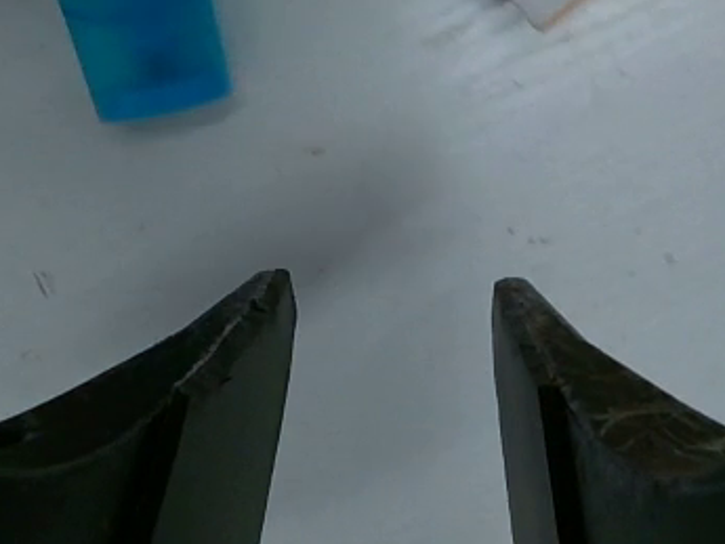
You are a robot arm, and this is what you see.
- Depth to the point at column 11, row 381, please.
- The scene depth at the point at column 11, row 381 is 19.9cm.
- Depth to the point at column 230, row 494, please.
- The scene depth at the point at column 230, row 494 is 11.5cm.
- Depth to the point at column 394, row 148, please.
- The scene depth at the point at column 394, row 148 is 17.8cm.
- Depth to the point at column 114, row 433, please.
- The scene depth at the point at column 114, row 433 is 8.1cm.
